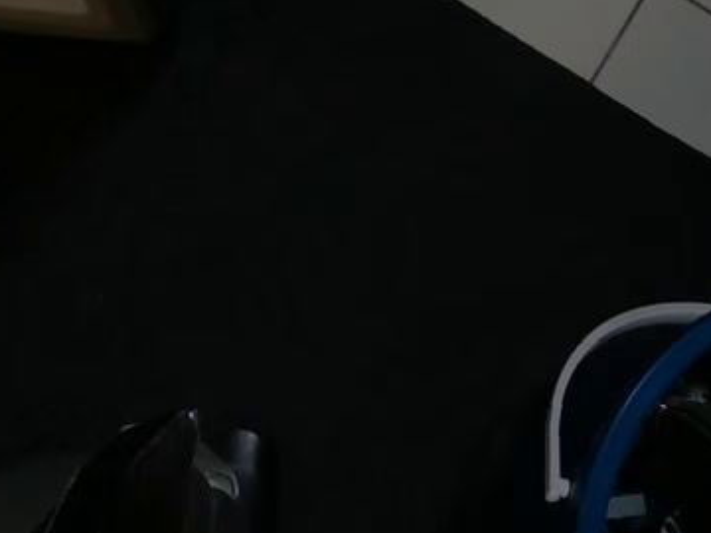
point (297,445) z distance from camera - 612 mm.
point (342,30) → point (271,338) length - 261 mm.
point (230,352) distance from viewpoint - 620 mm.
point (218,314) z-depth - 623 mm.
